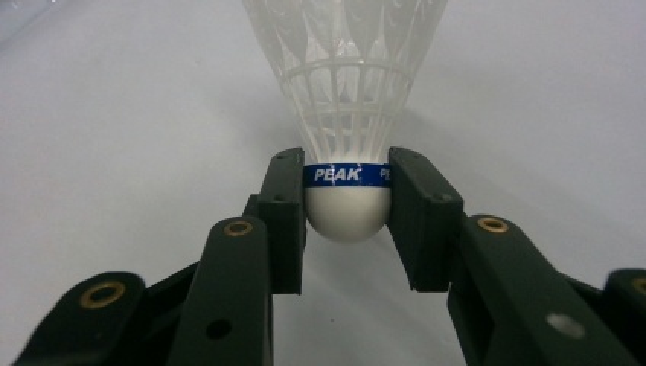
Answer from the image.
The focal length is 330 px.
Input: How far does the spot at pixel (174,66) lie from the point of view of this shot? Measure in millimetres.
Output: Its depth is about 168 mm.
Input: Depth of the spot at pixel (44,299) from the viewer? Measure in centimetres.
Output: It's about 13.4 cm away.
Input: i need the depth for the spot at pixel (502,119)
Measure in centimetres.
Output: I'd say 14.4 cm.
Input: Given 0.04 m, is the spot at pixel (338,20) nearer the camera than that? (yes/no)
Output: No
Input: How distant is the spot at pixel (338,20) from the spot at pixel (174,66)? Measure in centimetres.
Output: approx 11.5 cm
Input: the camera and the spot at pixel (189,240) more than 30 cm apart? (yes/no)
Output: No
